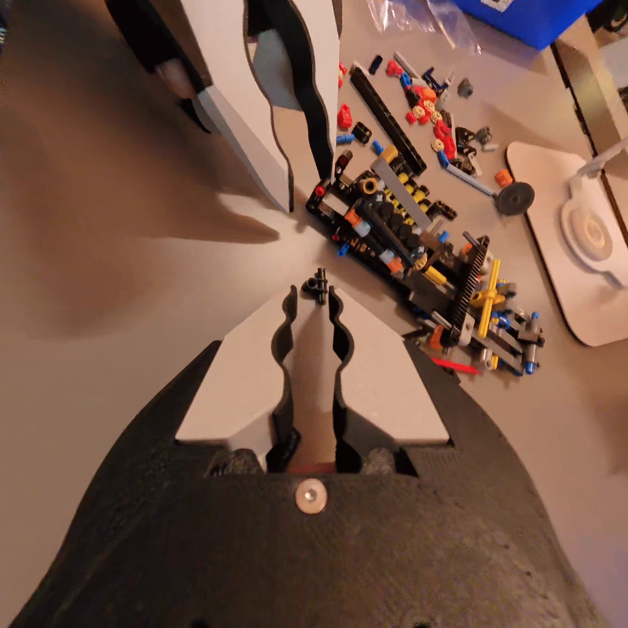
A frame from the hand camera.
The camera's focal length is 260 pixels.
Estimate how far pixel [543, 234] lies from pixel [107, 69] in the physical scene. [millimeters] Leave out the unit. 372
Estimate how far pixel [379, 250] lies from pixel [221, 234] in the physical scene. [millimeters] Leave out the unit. 95
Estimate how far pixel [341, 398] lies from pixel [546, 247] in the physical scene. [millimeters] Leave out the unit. 303
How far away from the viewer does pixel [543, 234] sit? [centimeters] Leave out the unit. 26.3
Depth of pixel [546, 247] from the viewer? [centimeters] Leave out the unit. 26.0
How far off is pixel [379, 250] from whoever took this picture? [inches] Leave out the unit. 6.4
